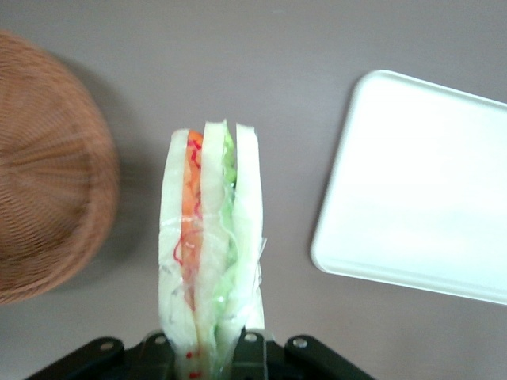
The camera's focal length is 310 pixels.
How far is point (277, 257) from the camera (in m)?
0.407
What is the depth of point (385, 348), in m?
0.445
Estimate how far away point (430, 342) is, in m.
0.450
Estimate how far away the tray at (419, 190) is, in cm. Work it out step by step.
Real size ≈ 27.3 cm
Opposite edges: (406, 286), (443, 86)
Size in the image = sqrt((443 - 406)^2 + (286 - 86)^2) = 203 px
Depth = focal length * real size / size in the image = 310 * 27.3 / 203 = 41.7 cm
